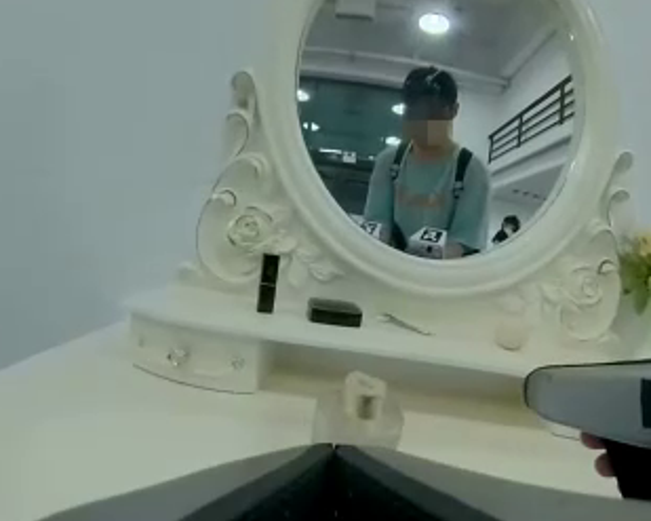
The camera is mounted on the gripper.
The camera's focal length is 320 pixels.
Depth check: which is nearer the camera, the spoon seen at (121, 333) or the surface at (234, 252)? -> There isn't a spoon in this view.
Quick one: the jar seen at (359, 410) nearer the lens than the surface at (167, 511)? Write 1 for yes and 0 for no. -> 0
